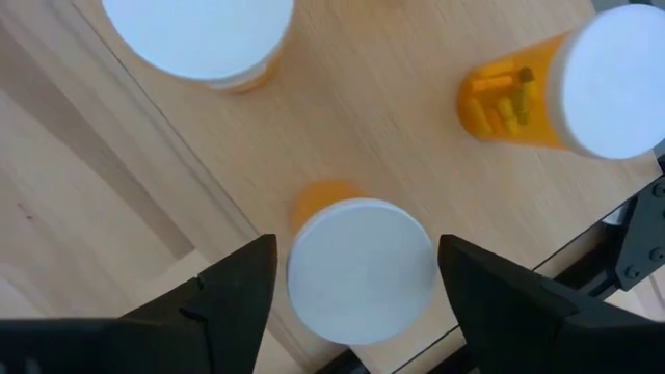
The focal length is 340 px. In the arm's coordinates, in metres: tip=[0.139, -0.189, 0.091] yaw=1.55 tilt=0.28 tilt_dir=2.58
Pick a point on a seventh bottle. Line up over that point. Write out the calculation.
Seventh bottle: pixel (361, 271)
Where the gripper would land: (363, 246)
Offset right in the image ≈ -0.003 m
Offset up in the image ≈ -0.004 m
Image right, in the arm's axes = (cos(yaw), sin(yaw)) = (cos(1.55), sin(1.55)) = (0.021, 1.000)
Image up, in the arm's axes = (-sin(yaw), cos(yaw)) = (-1.000, 0.021)
Move = offset right × image right + offset up × image up = -0.003 × (0.021, 1.000) + (-0.004) × (-1.000, 0.021) = (0.004, -0.003) m
Goal = tip + move = (0.139, -0.189) + (0.004, -0.003) = (0.143, -0.192) m
Distance to move = √(0.004² + (-0.003)²) = 0.005 m
Lined up to begin with (within 0.02 m)? 0.005 < 0.02, so yes
